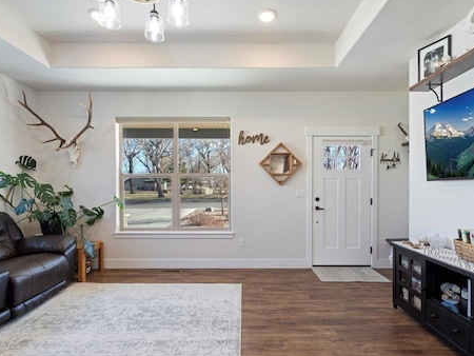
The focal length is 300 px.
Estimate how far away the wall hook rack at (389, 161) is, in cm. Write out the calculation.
Edges: (379, 160), (400, 160)
Actual size ≈ 31.5 cm
Size in pixels = 400 - 379 = 21 px
Distance = focal length × actual size / size in pixels = 300 × 31.5 / 21 = 450.0 cm
